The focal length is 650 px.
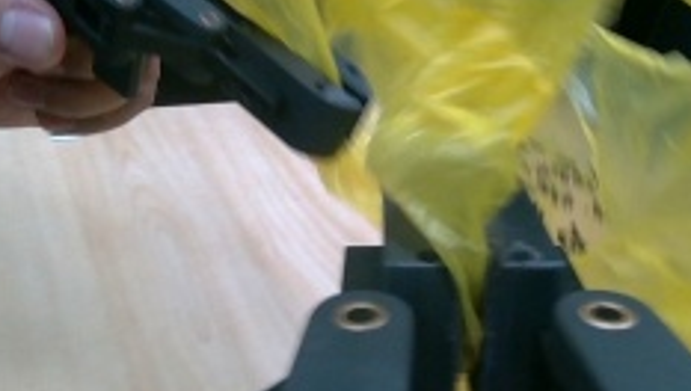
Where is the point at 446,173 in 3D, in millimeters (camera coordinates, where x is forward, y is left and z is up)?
(84, -13, 3)

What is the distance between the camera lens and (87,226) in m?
0.422

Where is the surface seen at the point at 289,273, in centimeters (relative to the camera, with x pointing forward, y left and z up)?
(41.6, 3.5, -4.9)

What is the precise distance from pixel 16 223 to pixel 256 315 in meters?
0.164

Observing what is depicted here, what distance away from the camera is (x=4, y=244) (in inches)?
15.65

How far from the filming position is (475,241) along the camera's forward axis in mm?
84

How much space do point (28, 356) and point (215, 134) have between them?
0.250 meters

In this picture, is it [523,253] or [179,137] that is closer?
[523,253]

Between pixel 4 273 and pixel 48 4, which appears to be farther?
pixel 4 273

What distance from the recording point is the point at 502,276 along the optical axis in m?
0.076

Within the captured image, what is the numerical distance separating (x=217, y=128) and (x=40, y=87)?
321 mm

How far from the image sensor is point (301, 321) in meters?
0.383

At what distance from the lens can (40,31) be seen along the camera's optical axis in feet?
0.571

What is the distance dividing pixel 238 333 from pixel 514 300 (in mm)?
308

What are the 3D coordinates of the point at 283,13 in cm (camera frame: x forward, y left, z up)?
(16.8, 1.6, 4.8)

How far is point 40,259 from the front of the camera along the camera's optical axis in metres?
0.391

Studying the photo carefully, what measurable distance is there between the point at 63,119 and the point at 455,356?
20.8 cm

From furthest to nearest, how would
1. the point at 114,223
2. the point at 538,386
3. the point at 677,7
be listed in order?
the point at 677,7 > the point at 114,223 > the point at 538,386

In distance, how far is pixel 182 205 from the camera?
455 mm

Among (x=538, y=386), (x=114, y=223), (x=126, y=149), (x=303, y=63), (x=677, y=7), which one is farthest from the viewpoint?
(x=677, y=7)

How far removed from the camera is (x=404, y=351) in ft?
0.209

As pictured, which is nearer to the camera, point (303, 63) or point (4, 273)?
point (303, 63)
